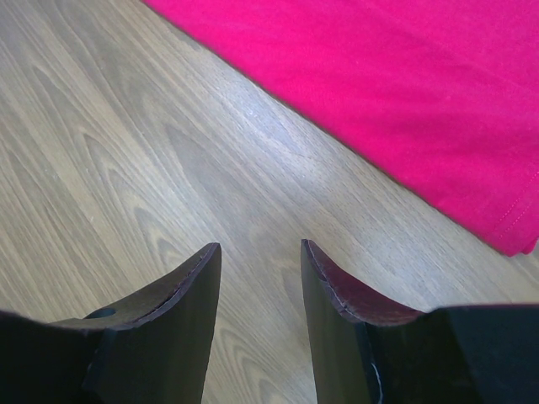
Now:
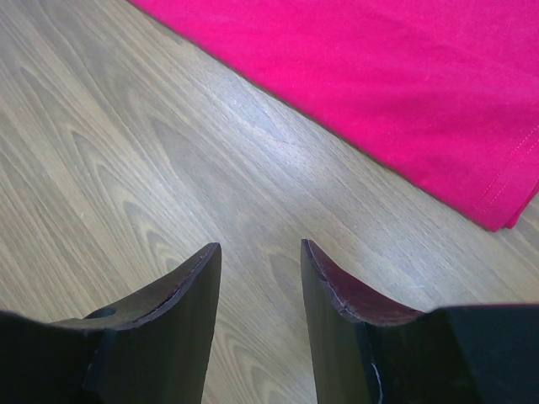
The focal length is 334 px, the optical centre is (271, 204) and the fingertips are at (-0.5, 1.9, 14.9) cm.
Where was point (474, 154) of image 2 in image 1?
[493, 177]
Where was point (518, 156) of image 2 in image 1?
[537, 181]
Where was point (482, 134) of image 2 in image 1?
[502, 157]
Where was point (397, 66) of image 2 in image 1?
[418, 85]
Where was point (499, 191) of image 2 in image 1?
[518, 217]
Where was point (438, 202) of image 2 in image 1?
[454, 223]
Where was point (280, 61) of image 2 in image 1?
[299, 73]
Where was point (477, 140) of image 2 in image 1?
[497, 163]
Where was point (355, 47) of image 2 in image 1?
[376, 63]
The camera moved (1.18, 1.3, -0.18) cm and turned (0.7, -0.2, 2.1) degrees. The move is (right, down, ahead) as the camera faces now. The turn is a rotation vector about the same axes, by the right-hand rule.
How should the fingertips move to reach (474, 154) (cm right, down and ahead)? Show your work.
Match in image 1: (493, 177)
Lens distortion: small
With the camera's turn undone = (493, 177) rotated by (-0.7, 0.2, -2.1) degrees = (493, 173)
Disparity in x = 493 - 474 = 19 px
Pixels from centre = 493 - 271 = 222 px
Depth = (focal length · move right - pixels from centre · move ahead) / disparity = (334 · 1.18 - 222 · (-0.18)) / 19 = (394.12 - (-39.96)) / 19 = 434.08 / 19 = 22.8 cm
Right of the camera ≈ 14.1 cm
Down from the camera ≈ -3.5 cm
Offset = (right, down, depth) - fingertips = (14.1, -3.5, 22.8) - (-0.5, 1.9, 14.9) = (14.6, -5.4, 7.9) cm
If I closed now, would that point be between the fingertips? no
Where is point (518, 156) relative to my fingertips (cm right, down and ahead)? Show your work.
Match in image 1: (537, 181)
Lens distortion: small
With the camera's turn undone = (537, 181) rotated by (-0.7, 0.2, -2.1) degrees = (538, 175)
Disparity in x = 538 - 518 = 20 px
Pixels from centre = 538 - 271 = 267 px
Depth = (focal length · move right - pixels from centre · move ahead) / disparity = (334 · 1.18 - 267 · (-0.18)) / 20 = (394.12 - (-48.06)) / 20 = 442.18 / 20 = 22.1 cm
Right of the camera ≈ 16.6 cm
Down from the camera ≈ -3.3 cm
Offset = (right, down, depth) - fingertips = (16.6, -3.3, 22.1) - (-0.5, 1.9, 14.9) = (17.1, -5.2, 7.2) cm
If I closed now, would that point be between the fingertips? no
